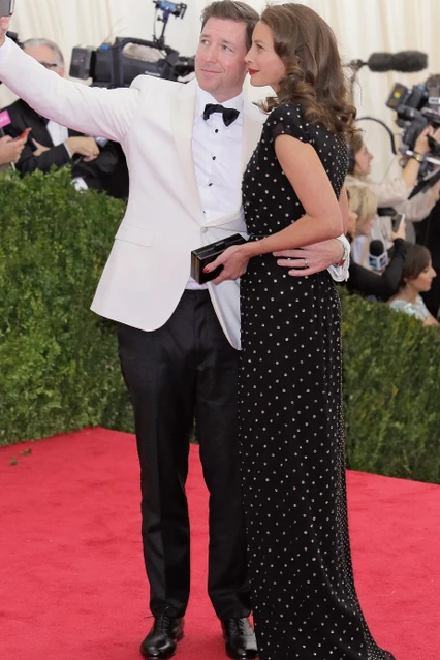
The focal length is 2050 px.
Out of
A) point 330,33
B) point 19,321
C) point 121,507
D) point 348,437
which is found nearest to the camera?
point 330,33

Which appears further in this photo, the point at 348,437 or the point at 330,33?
the point at 348,437

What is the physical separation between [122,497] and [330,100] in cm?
346

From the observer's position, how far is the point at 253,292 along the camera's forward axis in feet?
15.5

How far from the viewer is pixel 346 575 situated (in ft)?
16.0

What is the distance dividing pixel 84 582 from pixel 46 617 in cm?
53

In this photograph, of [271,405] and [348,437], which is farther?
[348,437]

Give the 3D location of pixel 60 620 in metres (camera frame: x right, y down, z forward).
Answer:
(-0.43, 0.78, 5.49)

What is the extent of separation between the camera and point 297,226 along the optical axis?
4490 millimetres

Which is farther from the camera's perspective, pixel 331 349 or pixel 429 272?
pixel 429 272

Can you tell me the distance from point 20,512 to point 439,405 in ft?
15.3

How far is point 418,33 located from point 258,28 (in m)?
11.4

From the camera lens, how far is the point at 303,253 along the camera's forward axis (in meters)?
4.61

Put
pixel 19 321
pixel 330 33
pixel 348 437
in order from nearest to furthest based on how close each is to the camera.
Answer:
pixel 330 33, pixel 19 321, pixel 348 437

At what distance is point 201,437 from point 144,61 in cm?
587

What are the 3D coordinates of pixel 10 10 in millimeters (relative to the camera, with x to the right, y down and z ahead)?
(-457, -698, 4471)

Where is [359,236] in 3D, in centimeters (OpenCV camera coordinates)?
(78, -53, 1146)

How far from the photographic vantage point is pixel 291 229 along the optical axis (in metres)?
4.50

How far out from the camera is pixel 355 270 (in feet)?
36.7

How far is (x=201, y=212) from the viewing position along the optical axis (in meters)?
4.79

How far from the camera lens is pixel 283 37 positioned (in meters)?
4.43

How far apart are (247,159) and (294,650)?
115 cm

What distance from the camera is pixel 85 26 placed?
12933mm
